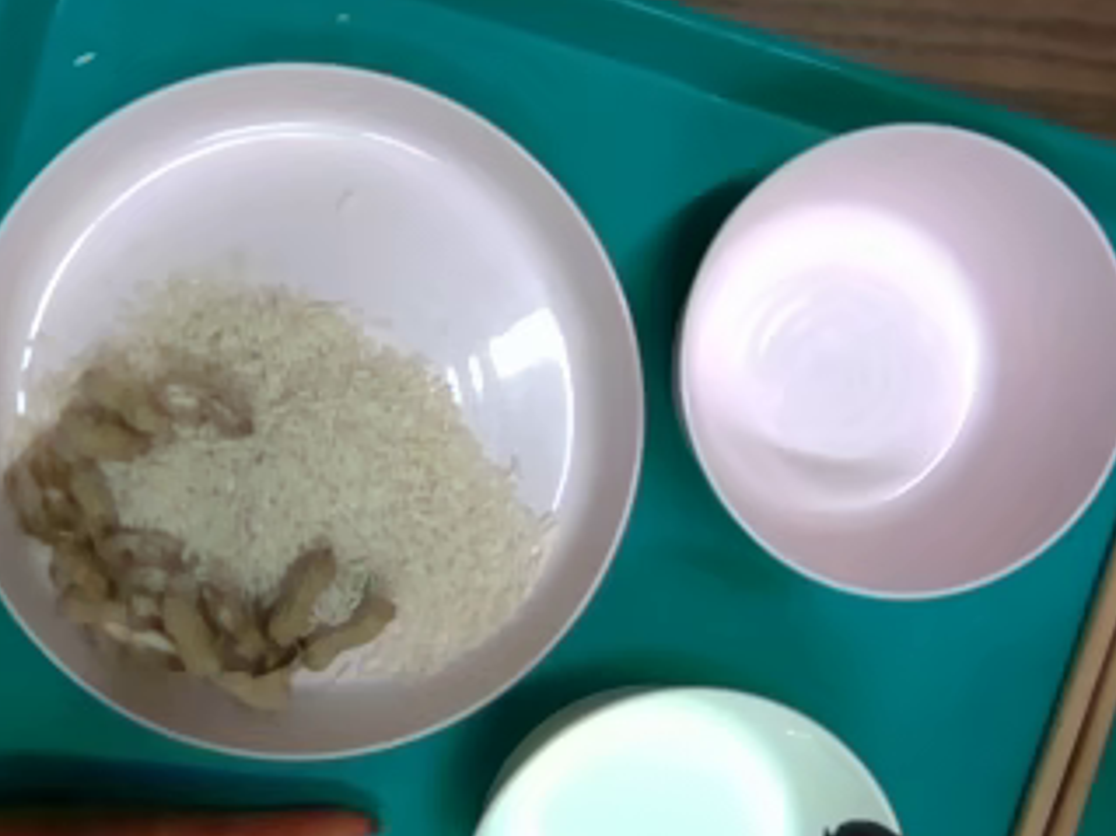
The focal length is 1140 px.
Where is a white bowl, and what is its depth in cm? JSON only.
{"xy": [907, 334], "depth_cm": 32.7}
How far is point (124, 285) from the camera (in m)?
0.312
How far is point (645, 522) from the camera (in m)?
0.331
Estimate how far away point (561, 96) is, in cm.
32.2
